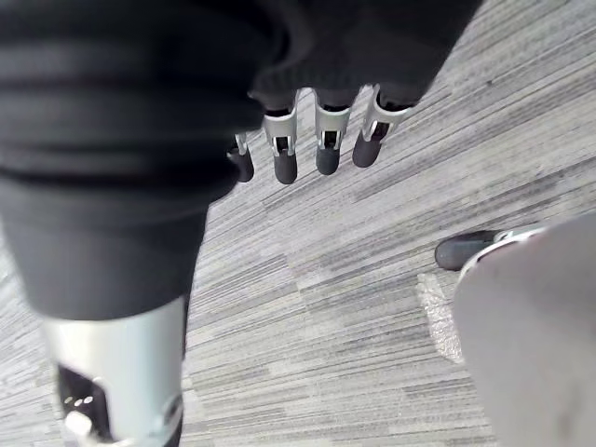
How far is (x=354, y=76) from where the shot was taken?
7.5 centimetres

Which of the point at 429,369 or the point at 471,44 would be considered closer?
the point at 471,44

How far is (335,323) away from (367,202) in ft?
0.851

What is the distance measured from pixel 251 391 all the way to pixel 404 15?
782 millimetres

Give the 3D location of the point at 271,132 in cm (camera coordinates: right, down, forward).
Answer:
(-1.0, -5.4, 15.1)

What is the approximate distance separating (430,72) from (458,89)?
0.483 metres

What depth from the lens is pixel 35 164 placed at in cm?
4.5

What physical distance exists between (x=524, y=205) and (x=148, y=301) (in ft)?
1.804

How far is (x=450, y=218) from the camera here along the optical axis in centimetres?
48.2

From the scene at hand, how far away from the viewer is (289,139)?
15.5cm

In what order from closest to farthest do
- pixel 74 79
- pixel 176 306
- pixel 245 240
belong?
1. pixel 74 79
2. pixel 176 306
3. pixel 245 240

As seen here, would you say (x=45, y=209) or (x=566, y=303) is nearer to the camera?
(x=45, y=209)

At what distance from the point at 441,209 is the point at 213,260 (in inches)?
20.32

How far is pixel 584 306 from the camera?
14.8 centimetres

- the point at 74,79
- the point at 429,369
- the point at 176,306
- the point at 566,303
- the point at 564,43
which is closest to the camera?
the point at 74,79

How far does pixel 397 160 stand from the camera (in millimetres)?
510

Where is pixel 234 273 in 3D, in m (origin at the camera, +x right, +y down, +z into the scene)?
(-0.136, 0.099, 0.682)

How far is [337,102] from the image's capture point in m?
0.131

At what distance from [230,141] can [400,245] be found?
1.680ft

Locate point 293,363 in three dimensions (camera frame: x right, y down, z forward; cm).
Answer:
(0.9, 29.9, 63.9)

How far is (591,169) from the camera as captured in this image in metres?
0.399

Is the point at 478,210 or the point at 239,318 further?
the point at 239,318

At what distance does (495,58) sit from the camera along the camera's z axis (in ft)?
1.430
